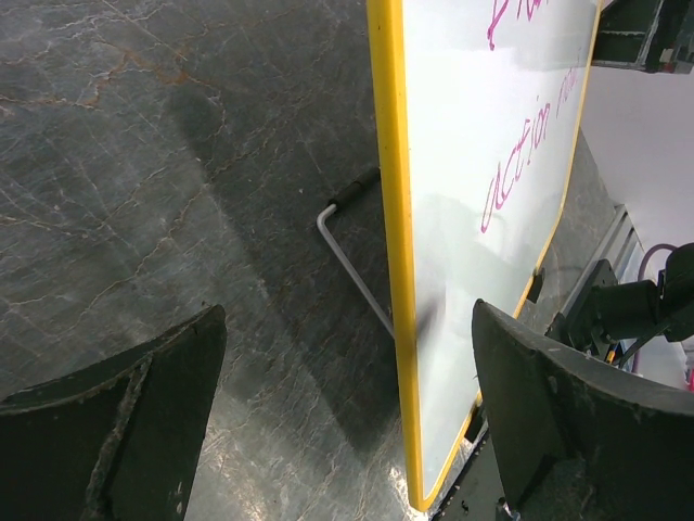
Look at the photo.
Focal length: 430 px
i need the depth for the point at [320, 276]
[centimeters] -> About 25 cm.
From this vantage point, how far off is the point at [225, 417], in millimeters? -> It's about 193 mm away.
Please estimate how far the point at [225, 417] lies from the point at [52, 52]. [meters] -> About 0.18 m, straight-line.
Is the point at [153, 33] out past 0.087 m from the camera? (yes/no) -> yes
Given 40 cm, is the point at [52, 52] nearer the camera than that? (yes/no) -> yes
